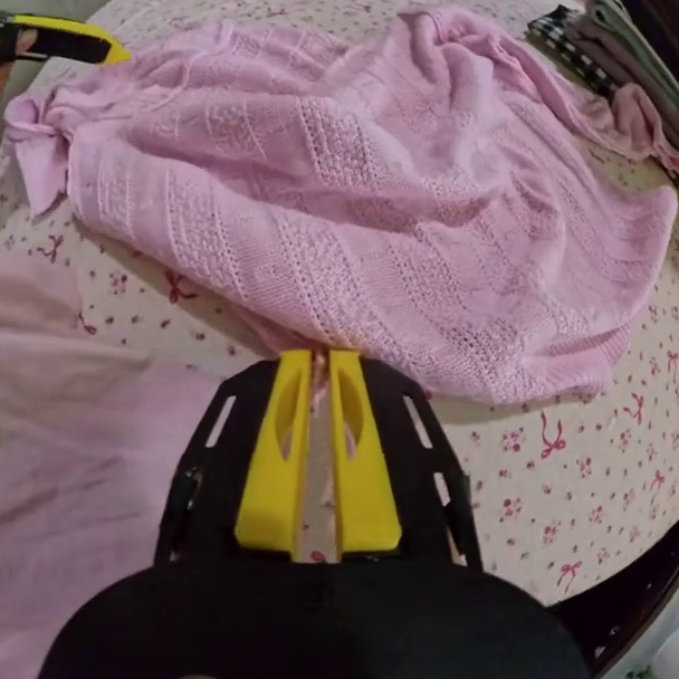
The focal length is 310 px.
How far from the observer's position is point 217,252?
16.5 centimetres

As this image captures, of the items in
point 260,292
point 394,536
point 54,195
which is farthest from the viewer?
point 54,195

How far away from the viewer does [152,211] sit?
0.556 ft

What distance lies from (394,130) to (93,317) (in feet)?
0.893

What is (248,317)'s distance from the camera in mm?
189

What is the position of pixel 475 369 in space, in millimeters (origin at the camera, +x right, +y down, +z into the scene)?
(75, 16, 164)

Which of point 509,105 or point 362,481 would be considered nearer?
point 362,481

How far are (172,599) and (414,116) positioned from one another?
0.308 m

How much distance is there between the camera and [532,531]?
18.2 centimetres

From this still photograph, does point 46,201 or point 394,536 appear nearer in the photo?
point 394,536

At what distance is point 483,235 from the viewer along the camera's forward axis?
200 mm

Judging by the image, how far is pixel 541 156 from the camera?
22.7cm

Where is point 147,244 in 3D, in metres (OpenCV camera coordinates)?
(-0.122, -0.063, 0.174)

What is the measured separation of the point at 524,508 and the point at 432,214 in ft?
0.700

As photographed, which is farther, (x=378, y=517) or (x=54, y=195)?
(x=54, y=195)

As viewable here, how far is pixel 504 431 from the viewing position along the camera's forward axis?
0.190m

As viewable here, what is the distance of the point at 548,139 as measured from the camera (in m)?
0.233

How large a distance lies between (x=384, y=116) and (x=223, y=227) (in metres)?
0.163

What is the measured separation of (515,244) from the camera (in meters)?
0.200

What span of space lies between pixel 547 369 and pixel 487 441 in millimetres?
61

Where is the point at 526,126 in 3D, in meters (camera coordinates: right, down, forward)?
(0.182, -0.203, 0.232)

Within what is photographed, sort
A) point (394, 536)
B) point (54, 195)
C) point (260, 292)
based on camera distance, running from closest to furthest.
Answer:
point (394, 536), point (260, 292), point (54, 195)

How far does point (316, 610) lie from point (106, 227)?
25.5cm
